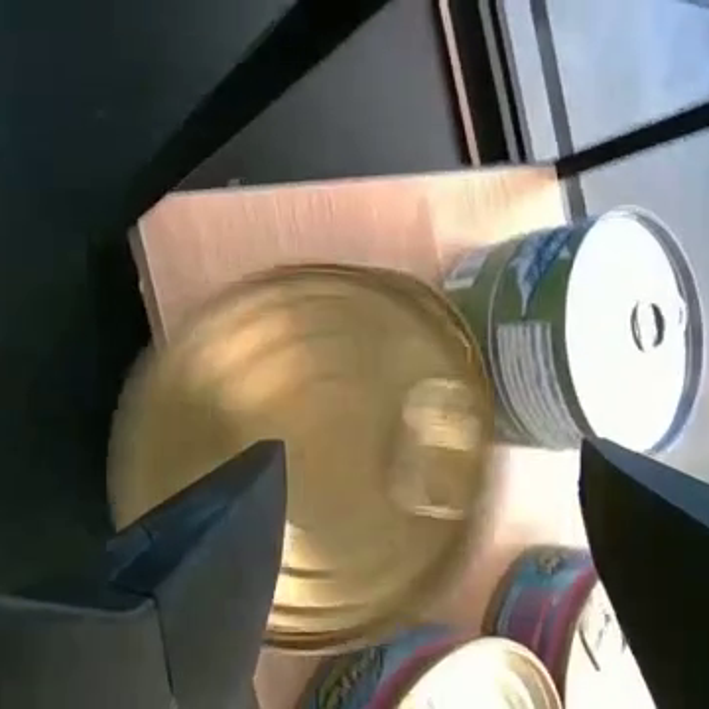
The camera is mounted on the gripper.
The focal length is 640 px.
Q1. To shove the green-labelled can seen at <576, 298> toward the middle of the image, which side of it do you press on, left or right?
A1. Right.

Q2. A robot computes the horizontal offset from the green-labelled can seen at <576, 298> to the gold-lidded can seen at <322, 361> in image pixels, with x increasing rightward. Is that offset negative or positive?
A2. Negative.

